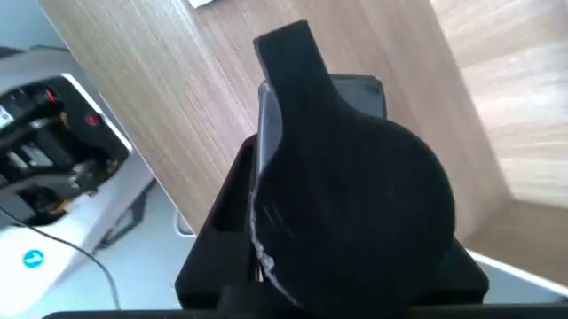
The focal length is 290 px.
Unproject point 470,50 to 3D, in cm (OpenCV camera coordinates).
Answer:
(27.7, -15.8, 42.2)

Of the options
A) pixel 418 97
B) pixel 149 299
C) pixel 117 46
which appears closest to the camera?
pixel 117 46

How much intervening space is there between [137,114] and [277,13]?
8.41 inches

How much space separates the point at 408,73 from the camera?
425 mm

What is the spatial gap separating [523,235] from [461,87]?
0.783 feet

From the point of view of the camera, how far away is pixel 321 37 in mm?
387

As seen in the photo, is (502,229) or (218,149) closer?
(218,149)

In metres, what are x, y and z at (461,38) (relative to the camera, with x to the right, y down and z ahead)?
(0.264, -0.177, 0.424)

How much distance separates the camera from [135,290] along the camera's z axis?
39.82 inches

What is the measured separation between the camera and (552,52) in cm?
34.5

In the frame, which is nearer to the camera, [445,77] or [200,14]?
[200,14]

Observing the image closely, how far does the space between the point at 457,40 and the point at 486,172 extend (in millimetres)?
217

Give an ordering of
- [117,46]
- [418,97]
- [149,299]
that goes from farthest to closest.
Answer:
1. [149,299]
2. [418,97]
3. [117,46]

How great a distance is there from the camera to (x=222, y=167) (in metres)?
0.35

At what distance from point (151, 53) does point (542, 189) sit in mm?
599

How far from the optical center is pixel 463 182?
1.500 feet

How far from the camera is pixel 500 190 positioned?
1.575 feet

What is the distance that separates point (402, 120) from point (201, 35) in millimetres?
298

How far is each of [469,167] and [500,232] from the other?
0.361ft

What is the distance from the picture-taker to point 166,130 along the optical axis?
33.7 cm

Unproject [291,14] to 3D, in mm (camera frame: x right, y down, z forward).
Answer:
(12, -187, 376)

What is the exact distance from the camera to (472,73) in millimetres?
442
